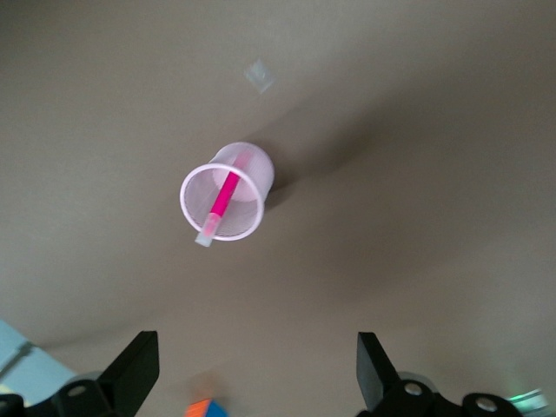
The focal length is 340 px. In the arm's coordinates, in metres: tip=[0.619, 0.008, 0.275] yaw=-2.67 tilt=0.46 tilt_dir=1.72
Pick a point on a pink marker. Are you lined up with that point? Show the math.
Pink marker: pixel (223, 200)
Going straight down, the gripper lands at: (306, 149)
Offset right in the image ≈ -0.075 m
Offset up in the image ≈ -0.021 m
Image right, in the arm's axes = (cos(yaw), sin(yaw)) = (cos(-2.67), sin(-2.67)) = (-0.891, -0.454)
Image up, in the arm's axes = (-sin(yaw), cos(yaw)) = (0.454, -0.891)
Move = offset right × image right + offset up × image up = -0.075 × (-0.891, -0.454) + (-0.021) × (0.454, -0.891) = (0.057, 0.053) m
Target = tip + move = (0.619, 0.008) + (0.057, 0.053) = (0.676, 0.061) m
Distance to move = √(0.057² + 0.053²) = 0.078 m
Lined up (within 0.02 m)? 0.078 ≥ 0.02, so no
